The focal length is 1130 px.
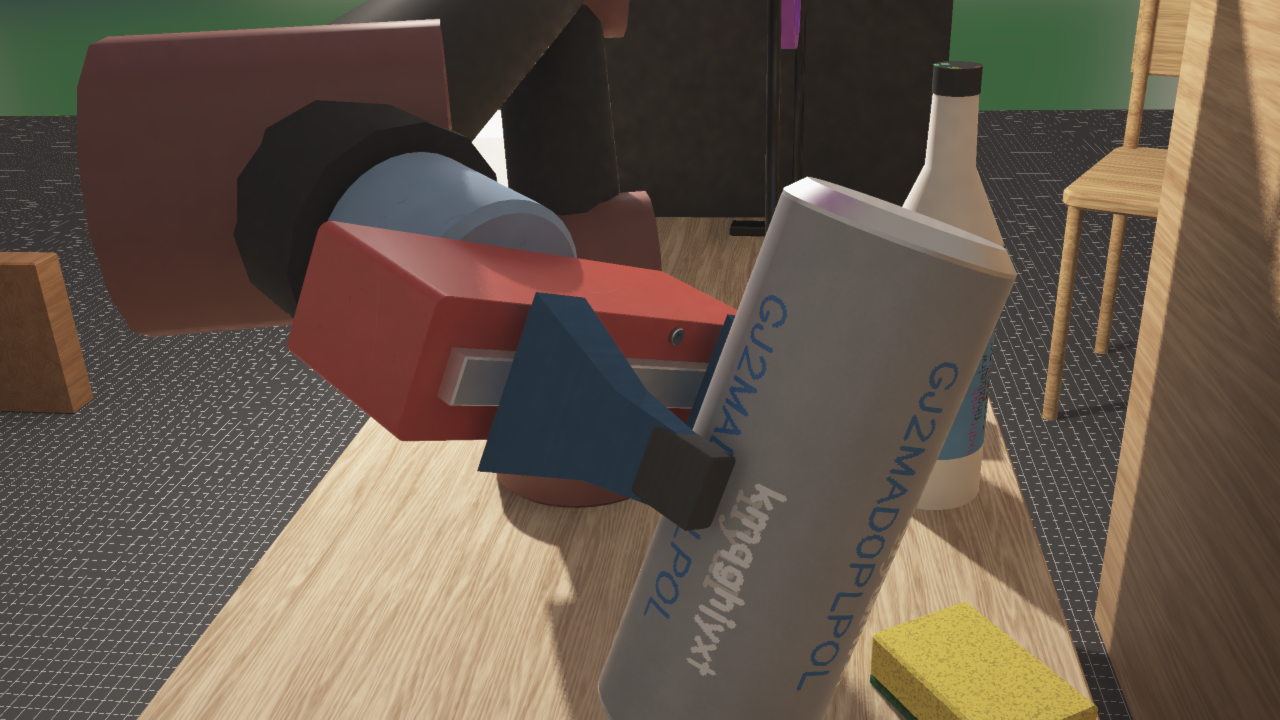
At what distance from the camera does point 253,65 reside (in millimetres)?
362

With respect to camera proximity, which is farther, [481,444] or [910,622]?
[481,444]

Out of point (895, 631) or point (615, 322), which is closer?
point (615, 322)

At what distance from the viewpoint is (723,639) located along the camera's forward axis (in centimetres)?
24.2

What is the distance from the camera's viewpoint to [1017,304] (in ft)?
9.187

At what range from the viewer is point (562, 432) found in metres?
0.253

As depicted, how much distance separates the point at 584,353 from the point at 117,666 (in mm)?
1622

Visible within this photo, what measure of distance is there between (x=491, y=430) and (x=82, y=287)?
326.6 cm

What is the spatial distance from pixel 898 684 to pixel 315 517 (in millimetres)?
431

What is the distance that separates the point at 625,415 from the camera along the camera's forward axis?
24.5 centimetres

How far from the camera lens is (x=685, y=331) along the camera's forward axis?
31.0cm

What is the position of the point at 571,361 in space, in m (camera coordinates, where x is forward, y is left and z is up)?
(0.251, 0.015, 0.000)

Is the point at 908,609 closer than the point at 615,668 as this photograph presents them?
No

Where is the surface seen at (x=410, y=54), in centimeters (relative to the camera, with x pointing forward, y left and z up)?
(36.9, 7.5, 10.0)

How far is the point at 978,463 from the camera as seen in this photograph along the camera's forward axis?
0.798 m

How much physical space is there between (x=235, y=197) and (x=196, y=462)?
198.6cm

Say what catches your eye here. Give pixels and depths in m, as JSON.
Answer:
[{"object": "can", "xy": [812, 456], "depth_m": 0.231}]

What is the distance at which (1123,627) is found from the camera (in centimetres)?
151.0
